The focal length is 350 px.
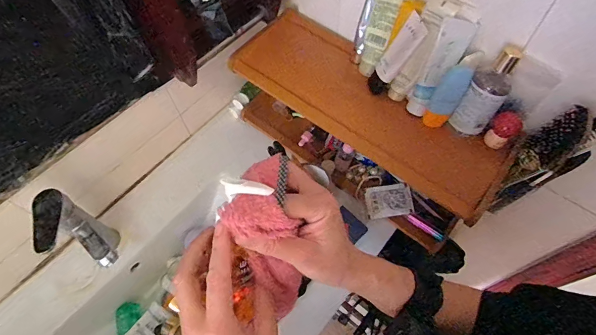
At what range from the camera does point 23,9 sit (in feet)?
1.350

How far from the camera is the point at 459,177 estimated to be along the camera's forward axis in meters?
0.531

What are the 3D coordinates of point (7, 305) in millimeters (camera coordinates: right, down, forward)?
(-480, 229, 584)

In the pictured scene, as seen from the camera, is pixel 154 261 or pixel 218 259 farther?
pixel 154 261

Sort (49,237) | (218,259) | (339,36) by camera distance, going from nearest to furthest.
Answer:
(218,259)
(49,237)
(339,36)

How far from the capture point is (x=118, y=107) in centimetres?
57.0

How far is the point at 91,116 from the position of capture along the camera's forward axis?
547mm

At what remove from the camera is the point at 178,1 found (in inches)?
19.53

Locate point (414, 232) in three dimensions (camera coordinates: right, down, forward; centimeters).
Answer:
(21.2, 11.9, 64.5)

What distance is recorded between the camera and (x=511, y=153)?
0.519 m

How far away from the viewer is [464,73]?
19.73 inches

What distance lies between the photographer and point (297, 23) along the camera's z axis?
684 mm

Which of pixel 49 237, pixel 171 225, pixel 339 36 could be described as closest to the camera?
pixel 49 237

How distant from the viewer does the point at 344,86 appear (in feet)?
2.015

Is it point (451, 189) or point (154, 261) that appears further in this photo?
point (154, 261)

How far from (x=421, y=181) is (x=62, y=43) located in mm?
533

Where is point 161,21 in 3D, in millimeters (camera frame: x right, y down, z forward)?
(-196, -210, 509)

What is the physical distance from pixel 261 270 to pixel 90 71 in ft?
1.326

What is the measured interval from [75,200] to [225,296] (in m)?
0.484

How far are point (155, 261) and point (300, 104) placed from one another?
16.71 inches

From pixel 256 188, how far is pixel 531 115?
46.2 centimetres

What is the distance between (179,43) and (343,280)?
17.02 inches

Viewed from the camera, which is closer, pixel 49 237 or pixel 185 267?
pixel 185 267
